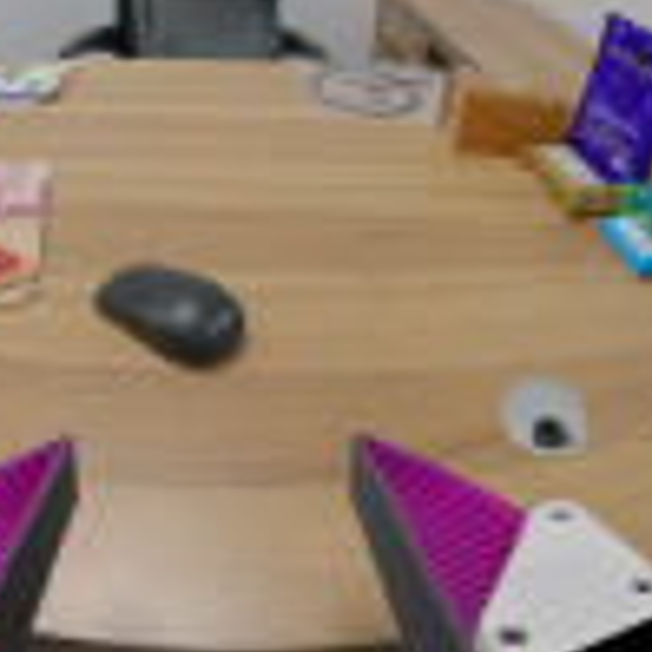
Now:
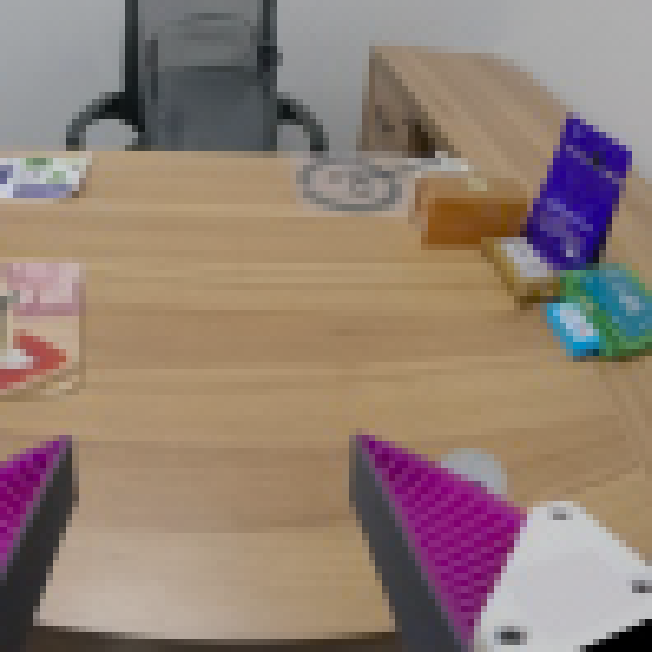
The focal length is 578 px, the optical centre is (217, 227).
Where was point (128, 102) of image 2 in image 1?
[121, 34]
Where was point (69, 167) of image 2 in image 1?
[47, 75]
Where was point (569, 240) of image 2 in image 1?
[618, 150]
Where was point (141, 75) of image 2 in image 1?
[135, 4]
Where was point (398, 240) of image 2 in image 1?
[425, 146]
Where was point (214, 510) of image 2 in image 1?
[204, 456]
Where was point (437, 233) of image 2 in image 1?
[470, 139]
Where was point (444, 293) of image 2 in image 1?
[484, 200]
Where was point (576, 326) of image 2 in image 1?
[638, 241]
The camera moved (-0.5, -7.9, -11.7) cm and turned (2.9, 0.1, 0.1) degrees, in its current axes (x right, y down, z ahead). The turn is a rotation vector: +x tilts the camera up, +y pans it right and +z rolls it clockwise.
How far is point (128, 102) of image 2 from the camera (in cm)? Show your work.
In image 1: (121, 34)
Lens distortion: too large to triangulate
Depth ≈ 156.7 cm
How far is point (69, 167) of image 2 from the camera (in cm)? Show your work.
In image 1: (47, 75)
Lens distortion: too large to triangulate
Depth ≈ 89.0 cm
